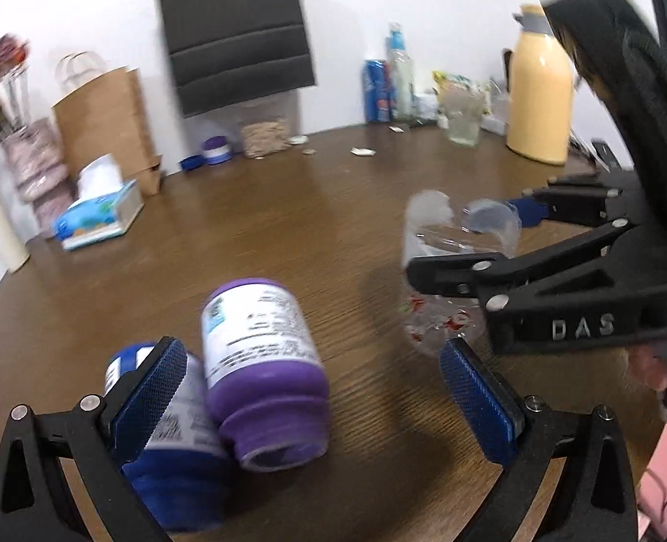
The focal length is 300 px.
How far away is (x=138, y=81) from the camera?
1.316ft

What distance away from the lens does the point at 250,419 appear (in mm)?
113

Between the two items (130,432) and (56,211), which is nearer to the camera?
(130,432)

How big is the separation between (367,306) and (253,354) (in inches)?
4.69

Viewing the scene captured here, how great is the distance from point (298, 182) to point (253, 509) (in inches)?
15.88

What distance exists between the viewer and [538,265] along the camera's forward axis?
0.295 feet

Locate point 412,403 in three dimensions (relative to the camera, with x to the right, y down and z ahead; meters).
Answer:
(0.049, 0.080, 0.165)

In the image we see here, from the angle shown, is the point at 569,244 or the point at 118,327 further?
the point at 118,327

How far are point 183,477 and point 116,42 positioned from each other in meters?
0.69

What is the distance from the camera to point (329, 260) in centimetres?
27.9

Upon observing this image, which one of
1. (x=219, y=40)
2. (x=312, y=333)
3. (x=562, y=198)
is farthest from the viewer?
(x=219, y=40)

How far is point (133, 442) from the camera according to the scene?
0.06 m

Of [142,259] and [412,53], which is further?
[412,53]

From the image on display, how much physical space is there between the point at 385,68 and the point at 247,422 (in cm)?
75.2

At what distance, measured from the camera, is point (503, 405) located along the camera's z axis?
0.07m

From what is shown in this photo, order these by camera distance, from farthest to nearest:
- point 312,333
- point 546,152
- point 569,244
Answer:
point 546,152 > point 312,333 > point 569,244

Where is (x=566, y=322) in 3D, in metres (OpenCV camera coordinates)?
(0.070, 0.016, 0.069)

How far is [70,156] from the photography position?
1.286ft

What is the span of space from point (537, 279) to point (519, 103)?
537 millimetres

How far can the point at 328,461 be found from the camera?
0.14m

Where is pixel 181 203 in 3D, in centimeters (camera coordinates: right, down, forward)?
(-23.6, -10.3, 41.9)

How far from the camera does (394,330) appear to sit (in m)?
0.21

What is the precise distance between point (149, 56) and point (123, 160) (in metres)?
0.23
